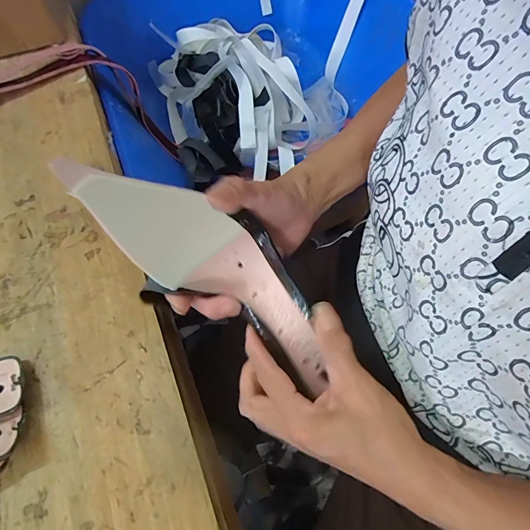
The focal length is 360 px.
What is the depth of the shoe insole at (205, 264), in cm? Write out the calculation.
Opposite edges: (49, 166), (327, 375)
Physical size ≈ 25.7 cm
Size in the image = √((327 − 49)² + (375 − 166)²) = 348 px
Depth = focal length × physical size ÷ size in the image = 360 × 25.7 ÷ 348 = 26.6 cm
